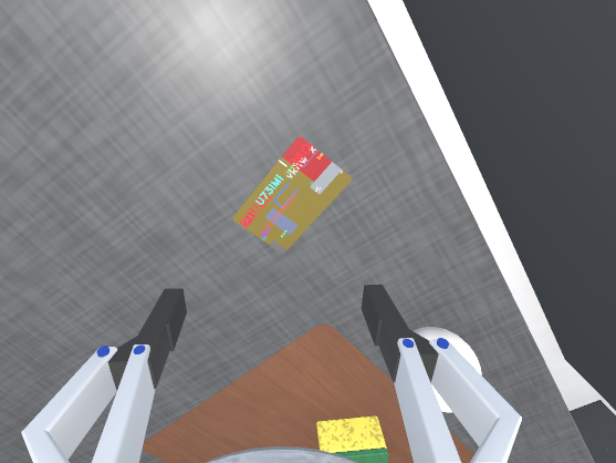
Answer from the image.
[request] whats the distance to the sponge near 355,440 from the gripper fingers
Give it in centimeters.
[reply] around 26.6 centimeters
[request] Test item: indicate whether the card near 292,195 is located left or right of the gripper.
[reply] right
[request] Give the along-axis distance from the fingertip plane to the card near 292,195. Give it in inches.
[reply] around 3.4 inches
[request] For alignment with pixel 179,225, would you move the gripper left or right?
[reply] left
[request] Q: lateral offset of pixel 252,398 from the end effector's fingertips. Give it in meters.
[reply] left: 0.024 meters
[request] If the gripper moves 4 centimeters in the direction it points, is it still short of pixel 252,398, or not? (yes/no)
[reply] yes
